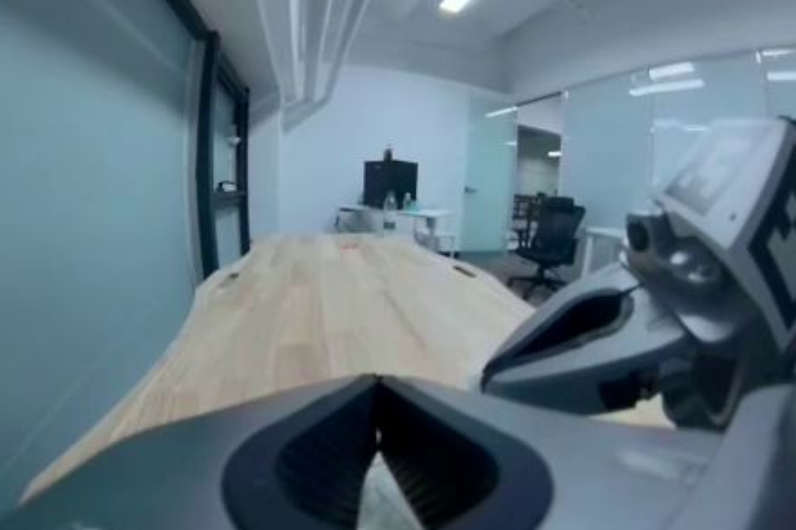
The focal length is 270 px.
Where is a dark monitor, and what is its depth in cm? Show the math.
Pixel: (388, 178)
Opposite edges: (364, 183), (416, 183)
Size in the image = 416 - 364 = 52 px
Real size ≈ 52.5 cm
Depth = focal length * real size / size in the image = 270 * 52.5 / 52 = 272.6 cm
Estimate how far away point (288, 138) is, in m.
3.009
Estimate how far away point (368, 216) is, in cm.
328.3
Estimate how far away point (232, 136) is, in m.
1.871
